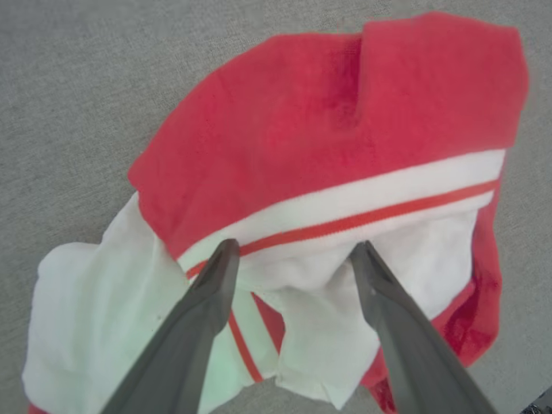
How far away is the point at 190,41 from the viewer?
17.2cm

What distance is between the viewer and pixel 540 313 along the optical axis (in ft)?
0.615

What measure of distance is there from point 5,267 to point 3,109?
0.087 m

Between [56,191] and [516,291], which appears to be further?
[516,291]

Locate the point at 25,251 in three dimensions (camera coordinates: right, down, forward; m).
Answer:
(-0.129, 0.023, 0.152)

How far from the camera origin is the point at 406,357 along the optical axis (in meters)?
0.061

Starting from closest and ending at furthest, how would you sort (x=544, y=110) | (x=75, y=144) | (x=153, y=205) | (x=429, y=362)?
(x=429, y=362) → (x=153, y=205) → (x=75, y=144) → (x=544, y=110)

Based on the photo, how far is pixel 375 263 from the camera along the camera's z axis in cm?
8.6

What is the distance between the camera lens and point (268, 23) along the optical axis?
6.97 inches

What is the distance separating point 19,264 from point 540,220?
32.7 centimetres

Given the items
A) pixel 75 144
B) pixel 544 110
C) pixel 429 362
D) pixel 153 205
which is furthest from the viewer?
pixel 544 110

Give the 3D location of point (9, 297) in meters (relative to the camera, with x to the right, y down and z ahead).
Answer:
(-0.135, 0.046, 0.149)

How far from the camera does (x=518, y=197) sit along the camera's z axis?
0.184 meters

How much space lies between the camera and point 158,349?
6.4cm

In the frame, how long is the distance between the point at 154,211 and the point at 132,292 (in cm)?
3.9

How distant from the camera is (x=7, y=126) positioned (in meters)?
0.158

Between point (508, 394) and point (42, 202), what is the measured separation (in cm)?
31.6

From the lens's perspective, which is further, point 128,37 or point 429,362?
point 128,37

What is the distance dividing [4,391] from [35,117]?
0.472ft

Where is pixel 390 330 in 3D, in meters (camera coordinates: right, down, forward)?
(0.028, 0.030, 0.068)

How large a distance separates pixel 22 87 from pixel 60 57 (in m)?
0.027

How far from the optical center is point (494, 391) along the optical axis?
180mm

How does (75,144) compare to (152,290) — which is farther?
(75,144)
